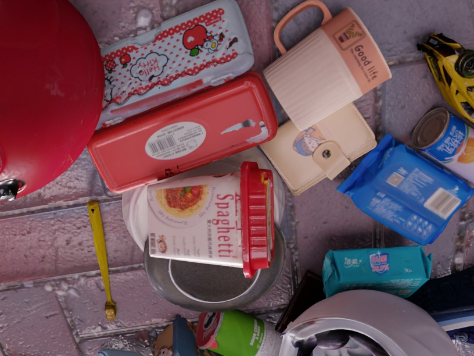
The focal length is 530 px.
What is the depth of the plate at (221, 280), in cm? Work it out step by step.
Edges: (145, 273), (285, 256)
Real size parallel to the image plane ≈ 17.3 cm
Size in pixels = √((285 - 145)² + (273 - 256)²) = 141 px
Depth = focal length × real size / size in pixels = 530 × 17.3 / 141 = 65.0 cm
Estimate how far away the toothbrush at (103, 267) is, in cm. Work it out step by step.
Edges: (92, 200), (113, 320)
Real size parallel to the image plane ≈ 16.3 cm
Size in pixels = √((113 - 92)² + (320 - 200)²) = 122 px
Depth = focal length × real size / size in pixels = 530 × 16.3 / 122 = 70.8 cm
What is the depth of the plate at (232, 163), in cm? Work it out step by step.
Edges: (122, 212), (283, 183)
Real size parallel to the image plane ≈ 20.3 cm
Size in pixels = √((283 - 122)² + (212 - 183)²) = 164 px
Depth = focal length × real size / size in pixels = 530 × 20.3 / 164 = 65.6 cm
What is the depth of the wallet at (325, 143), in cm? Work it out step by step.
Edges: (278, 172), (361, 114)
Real size parallel to the image plane ≈ 11.8 cm
Size in pixels = √((361 - 278)² + (172 - 114)²) = 101 px
Depth = focal length × real size / size in pixels = 530 × 11.8 / 101 = 61.9 cm
